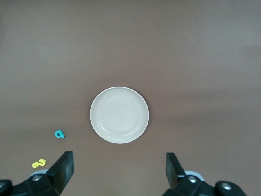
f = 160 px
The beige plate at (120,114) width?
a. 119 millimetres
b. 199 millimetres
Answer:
b
